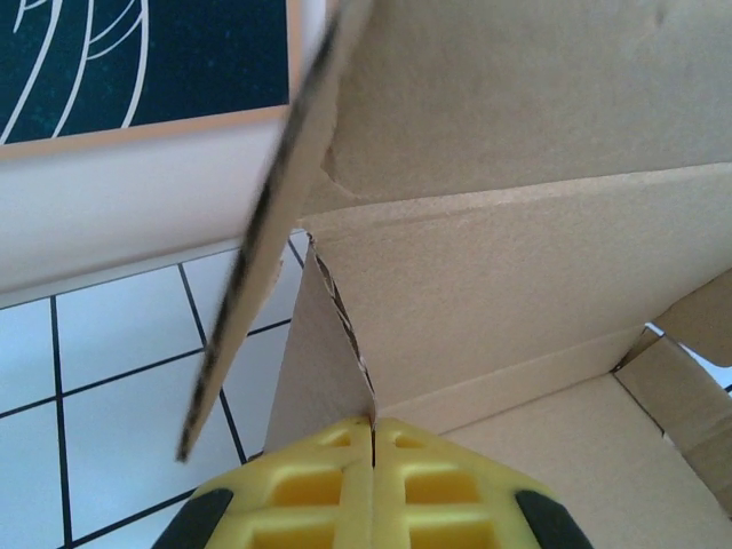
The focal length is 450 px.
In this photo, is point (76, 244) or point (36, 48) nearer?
point (36, 48)

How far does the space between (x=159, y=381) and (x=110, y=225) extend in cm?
15.4

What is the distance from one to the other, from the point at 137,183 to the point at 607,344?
0.38m

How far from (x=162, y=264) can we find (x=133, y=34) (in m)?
0.18

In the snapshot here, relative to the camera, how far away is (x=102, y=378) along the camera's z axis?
31.9 cm

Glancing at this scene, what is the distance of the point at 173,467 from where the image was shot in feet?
0.92

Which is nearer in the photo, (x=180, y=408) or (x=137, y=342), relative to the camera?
(x=180, y=408)

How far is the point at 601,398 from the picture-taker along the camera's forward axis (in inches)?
12.74

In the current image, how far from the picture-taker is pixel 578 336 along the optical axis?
0.25 metres

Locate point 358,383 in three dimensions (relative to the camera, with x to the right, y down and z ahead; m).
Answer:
(-0.001, 0.022, 0.093)

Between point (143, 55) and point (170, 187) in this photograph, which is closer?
point (143, 55)

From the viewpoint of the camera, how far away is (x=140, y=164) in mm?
364

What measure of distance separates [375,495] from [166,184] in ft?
1.25

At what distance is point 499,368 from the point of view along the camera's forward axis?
0.24m

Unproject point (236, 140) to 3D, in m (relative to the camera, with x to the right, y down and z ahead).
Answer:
(-0.109, -0.117, 0.387)

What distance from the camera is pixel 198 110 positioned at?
1.169 ft

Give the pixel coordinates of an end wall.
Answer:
[332,343]

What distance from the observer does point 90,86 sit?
1.025ft
